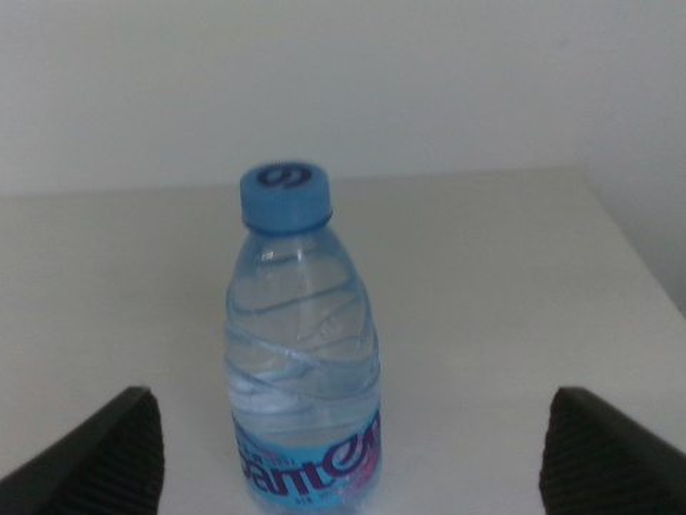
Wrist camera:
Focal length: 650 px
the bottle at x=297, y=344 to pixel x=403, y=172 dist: 38.2 cm
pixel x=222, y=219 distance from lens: 53.7 cm
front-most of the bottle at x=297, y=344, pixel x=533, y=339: the bottle at x=297, y=344
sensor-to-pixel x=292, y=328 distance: 22.4 cm
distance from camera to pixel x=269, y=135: 56.4 cm
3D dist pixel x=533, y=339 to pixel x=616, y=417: 29.7 cm
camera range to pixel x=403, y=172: 58.6 cm
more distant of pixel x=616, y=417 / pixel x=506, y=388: pixel x=506, y=388
